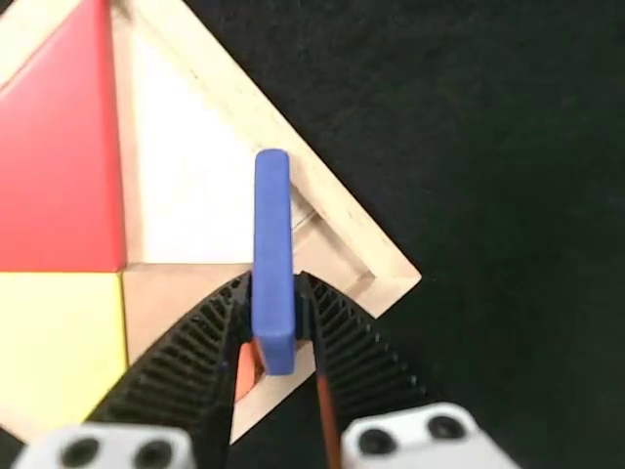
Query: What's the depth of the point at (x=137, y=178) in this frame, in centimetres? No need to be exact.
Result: About 13 cm.
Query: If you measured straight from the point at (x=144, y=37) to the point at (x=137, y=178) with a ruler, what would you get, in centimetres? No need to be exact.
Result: Close to 4 cm.
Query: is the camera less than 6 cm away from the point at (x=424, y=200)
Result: no
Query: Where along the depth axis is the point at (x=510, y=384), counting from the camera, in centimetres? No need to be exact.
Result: About 16 cm.
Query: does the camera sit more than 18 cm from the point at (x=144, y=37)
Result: no
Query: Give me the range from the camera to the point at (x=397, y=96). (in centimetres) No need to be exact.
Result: Estimated at 13 cm.
